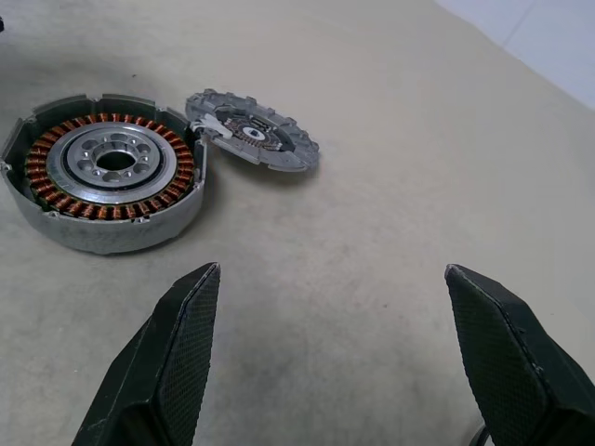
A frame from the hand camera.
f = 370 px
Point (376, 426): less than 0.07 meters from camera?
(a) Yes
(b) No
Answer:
b
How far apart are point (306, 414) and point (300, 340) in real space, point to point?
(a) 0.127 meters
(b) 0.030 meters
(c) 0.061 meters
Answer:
b
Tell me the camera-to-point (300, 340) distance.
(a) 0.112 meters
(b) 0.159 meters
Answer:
b
